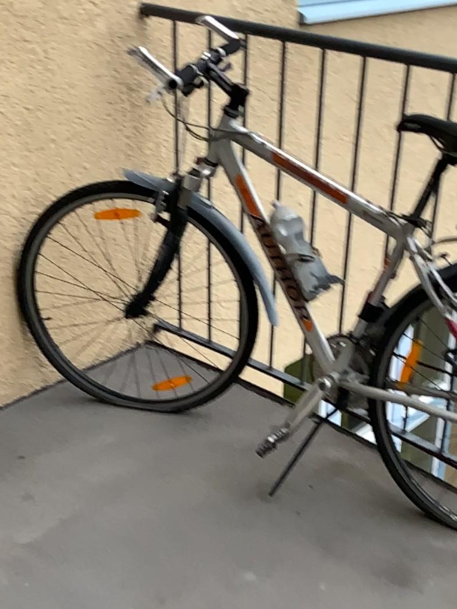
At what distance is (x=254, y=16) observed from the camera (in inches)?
121

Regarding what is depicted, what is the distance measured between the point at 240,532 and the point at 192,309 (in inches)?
45.8

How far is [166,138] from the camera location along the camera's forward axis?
2943 millimetres

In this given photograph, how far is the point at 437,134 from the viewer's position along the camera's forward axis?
2049mm

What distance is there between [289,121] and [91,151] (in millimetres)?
756

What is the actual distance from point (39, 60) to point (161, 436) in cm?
104

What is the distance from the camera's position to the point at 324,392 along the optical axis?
231 cm

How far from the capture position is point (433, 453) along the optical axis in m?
2.27

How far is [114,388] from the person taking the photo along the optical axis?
2.76 metres

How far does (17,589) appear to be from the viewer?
1982 mm

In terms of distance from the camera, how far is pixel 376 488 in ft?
7.65

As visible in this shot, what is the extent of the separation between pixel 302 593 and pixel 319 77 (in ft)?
4.08

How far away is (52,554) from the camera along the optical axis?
2.09m

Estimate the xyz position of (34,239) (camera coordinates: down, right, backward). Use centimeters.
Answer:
(-17, -52, -256)

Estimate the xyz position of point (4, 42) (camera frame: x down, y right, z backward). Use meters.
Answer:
(-0.65, -0.56, -2.44)

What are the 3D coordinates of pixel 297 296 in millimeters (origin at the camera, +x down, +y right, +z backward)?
(-20, 174, -2336)
